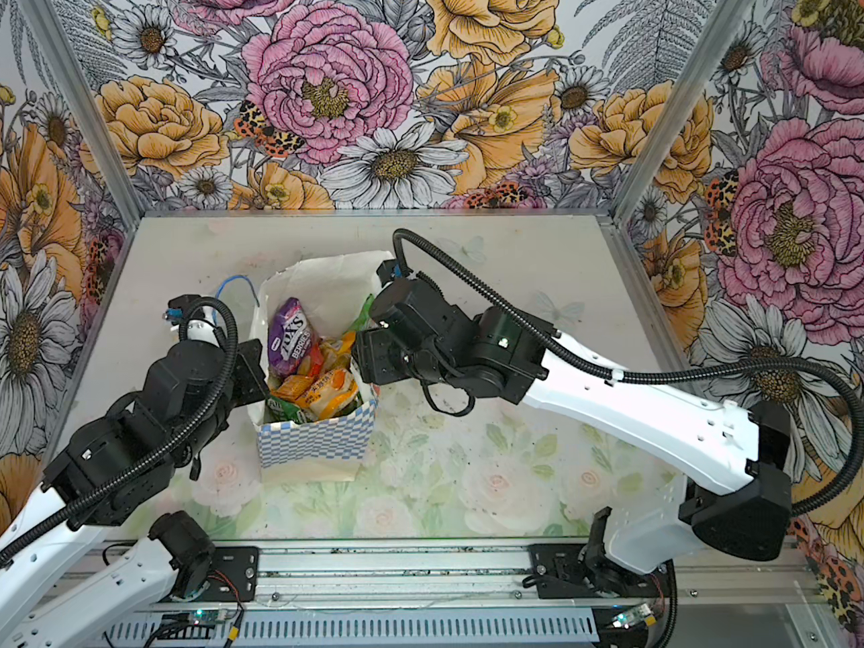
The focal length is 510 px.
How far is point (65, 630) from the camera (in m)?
0.52
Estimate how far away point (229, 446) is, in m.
0.87
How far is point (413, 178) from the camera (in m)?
1.20
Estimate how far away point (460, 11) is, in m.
0.91
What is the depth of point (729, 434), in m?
0.42
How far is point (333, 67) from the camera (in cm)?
98.2
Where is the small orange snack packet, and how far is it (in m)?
(293, 389), 0.799 m
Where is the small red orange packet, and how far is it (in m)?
(316, 361), 0.829 m
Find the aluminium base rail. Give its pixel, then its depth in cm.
(462, 594), 74.8 cm
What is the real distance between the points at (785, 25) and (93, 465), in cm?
111.9
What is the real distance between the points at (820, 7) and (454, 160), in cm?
63.5
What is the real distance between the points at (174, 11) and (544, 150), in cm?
80.9
